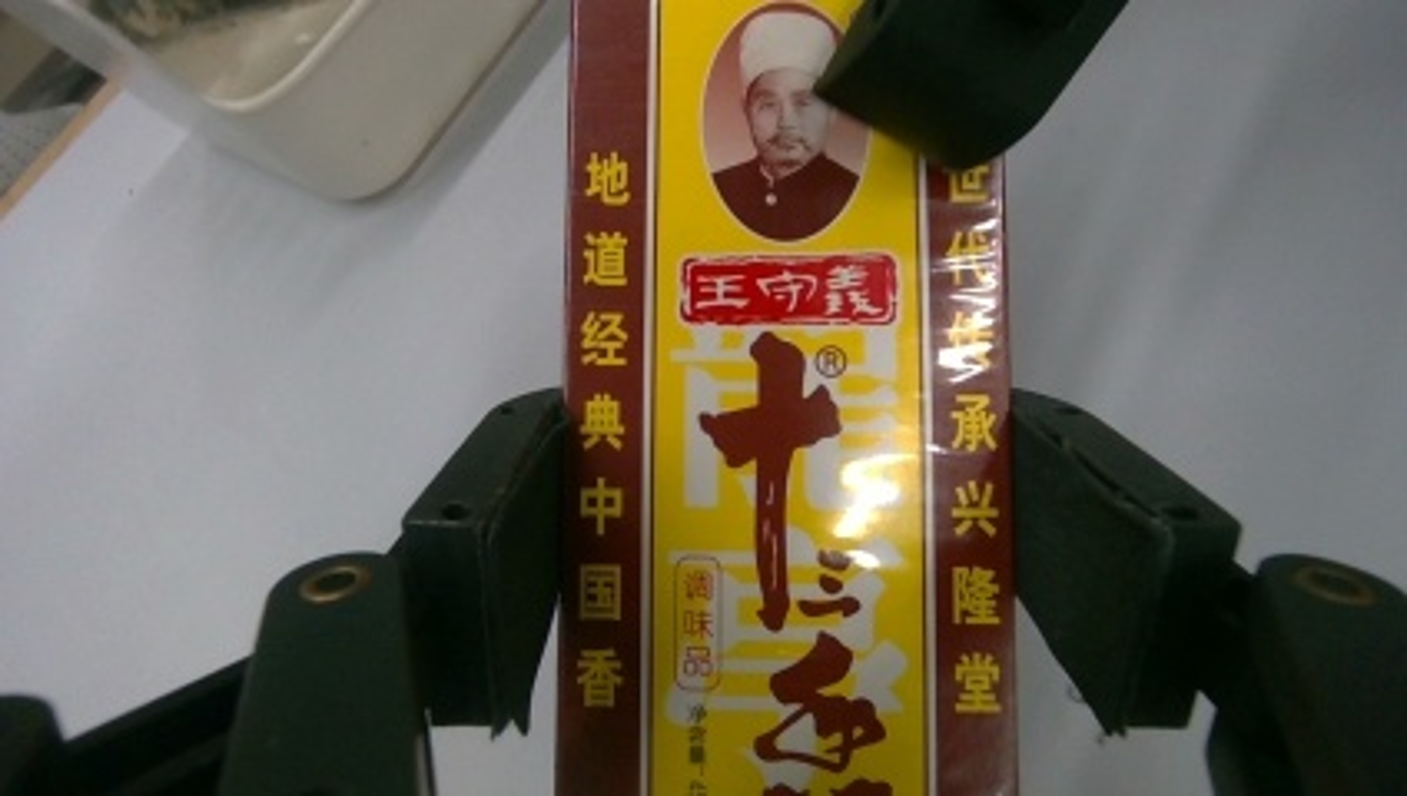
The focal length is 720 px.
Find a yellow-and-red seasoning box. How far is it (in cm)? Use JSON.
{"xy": [788, 638], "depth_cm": 8.2}
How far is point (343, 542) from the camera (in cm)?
18.8
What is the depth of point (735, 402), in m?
0.084
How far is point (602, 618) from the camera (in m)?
0.083
